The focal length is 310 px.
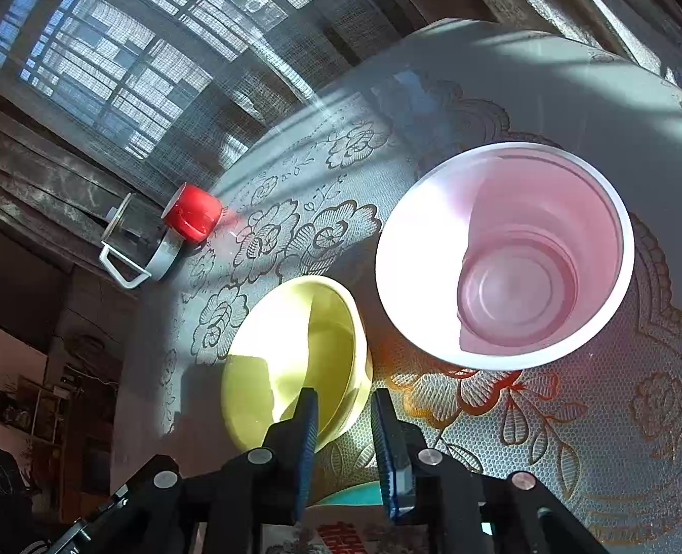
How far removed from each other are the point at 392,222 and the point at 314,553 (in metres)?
0.17

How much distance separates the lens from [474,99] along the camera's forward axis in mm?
261

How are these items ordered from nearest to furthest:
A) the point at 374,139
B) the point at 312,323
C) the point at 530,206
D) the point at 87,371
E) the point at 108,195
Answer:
the point at 530,206 < the point at 312,323 < the point at 374,139 < the point at 108,195 < the point at 87,371

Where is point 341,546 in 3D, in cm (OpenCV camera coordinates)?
(0.0, 10.9, 9.2)

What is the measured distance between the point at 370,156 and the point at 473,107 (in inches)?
4.78

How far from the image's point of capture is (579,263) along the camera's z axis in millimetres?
120

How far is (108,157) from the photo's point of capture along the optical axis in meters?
0.77

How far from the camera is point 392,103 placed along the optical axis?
0.35m

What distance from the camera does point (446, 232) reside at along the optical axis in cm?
16.7

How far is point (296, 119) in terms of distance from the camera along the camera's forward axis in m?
0.55

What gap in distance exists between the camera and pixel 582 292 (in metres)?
0.11

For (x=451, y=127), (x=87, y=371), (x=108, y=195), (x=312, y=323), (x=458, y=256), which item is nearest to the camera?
(x=458, y=256)

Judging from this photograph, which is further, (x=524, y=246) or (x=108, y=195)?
(x=108, y=195)

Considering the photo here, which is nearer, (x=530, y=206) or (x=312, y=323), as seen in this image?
(x=530, y=206)

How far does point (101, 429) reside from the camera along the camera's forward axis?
1841 millimetres

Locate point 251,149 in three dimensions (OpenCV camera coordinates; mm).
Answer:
(-200, -293, 644)

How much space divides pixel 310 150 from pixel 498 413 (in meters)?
0.40

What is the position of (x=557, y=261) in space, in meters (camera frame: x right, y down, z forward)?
(0.116, -0.012, 0.139)

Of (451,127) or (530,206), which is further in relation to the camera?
(451,127)

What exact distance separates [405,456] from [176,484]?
6.3 cm

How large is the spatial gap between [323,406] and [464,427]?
0.308 ft

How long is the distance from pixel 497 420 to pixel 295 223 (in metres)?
0.27

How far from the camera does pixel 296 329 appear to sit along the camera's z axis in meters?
0.22
